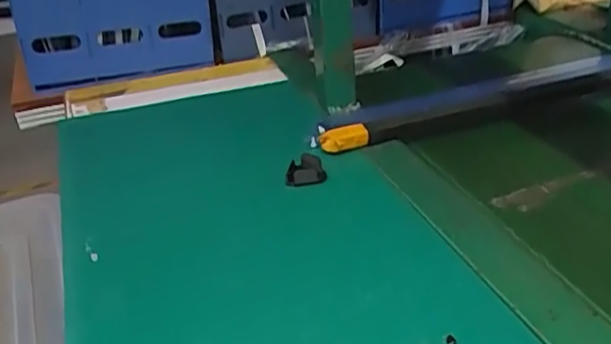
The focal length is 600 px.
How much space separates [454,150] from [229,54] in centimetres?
40.9

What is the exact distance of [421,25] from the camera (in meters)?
1.009

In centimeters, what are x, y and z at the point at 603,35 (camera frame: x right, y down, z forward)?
(43.0, -19.7, 86.2)

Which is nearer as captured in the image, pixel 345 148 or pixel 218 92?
pixel 345 148

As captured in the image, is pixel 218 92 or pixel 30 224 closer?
pixel 218 92

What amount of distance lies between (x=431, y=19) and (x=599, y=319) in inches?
27.28

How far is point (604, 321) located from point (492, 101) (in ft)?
1.071

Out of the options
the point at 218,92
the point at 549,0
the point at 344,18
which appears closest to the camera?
the point at 344,18

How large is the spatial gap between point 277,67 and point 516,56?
408mm

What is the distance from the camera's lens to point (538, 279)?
1.476 feet

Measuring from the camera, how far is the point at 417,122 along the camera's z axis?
667 millimetres

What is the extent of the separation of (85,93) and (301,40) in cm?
32.9

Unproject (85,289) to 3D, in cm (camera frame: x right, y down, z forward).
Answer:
(-20.0, 10.6, 54.2)

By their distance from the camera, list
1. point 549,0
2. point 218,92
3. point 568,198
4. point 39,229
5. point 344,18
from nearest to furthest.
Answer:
point 568,198, point 344,18, point 218,92, point 549,0, point 39,229

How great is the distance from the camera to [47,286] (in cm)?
122.4

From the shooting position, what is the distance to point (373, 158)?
2.081 feet

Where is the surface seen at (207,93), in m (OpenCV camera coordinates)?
(-0.132, -0.105, 0.803)

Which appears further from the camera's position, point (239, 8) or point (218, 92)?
point (239, 8)

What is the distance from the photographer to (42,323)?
1.272m

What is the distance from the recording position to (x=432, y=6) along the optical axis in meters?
0.996

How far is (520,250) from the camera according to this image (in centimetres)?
48.1

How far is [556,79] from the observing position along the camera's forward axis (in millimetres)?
712

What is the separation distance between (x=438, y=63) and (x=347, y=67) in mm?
323
